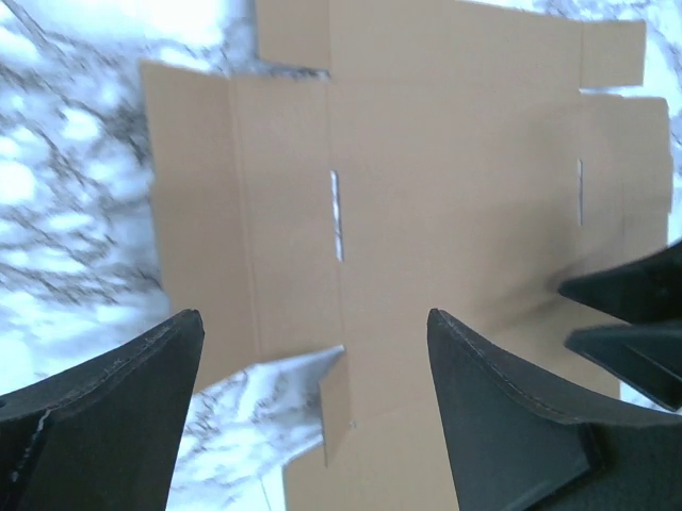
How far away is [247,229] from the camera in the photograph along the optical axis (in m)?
0.285

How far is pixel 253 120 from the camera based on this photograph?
0.280 meters

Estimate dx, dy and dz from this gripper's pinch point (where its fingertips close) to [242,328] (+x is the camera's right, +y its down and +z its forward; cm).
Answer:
(-5.3, 2.5, 14.0)

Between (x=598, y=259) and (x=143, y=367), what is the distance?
0.460 metres

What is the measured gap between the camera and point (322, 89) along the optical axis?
300mm

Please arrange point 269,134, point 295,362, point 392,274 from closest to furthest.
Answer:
point 269,134, point 295,362, point 392,274

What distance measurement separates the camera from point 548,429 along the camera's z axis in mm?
67

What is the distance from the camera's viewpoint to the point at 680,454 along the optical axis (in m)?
0.046

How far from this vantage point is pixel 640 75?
18.06 inches

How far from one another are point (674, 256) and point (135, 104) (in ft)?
1.275

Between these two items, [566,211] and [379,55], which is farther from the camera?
[566,211]

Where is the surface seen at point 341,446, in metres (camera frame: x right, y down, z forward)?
(0.000, 0.138, 0.330)

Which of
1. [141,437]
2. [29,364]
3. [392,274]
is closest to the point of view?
[141,437]

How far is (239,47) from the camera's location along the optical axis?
0.273 metres

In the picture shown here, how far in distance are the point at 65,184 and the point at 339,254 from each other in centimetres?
16.7

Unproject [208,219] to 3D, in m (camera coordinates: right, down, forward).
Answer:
(-0.079, -0.021, 0.273)

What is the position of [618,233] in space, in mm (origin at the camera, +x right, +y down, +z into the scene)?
(279, -22, 464)

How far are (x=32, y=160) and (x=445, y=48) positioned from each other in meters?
0.281

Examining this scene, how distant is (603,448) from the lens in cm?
5.4

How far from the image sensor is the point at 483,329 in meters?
0.386

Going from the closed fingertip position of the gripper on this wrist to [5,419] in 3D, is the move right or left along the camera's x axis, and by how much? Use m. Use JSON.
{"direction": "left", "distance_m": 0.037}

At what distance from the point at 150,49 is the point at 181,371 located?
0.199m

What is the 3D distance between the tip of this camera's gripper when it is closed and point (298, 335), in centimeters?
16.3

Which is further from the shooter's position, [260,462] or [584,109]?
[584,109]

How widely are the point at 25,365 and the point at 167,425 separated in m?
0.169

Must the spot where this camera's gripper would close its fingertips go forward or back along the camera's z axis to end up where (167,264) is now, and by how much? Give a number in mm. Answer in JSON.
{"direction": "forward", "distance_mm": 116}
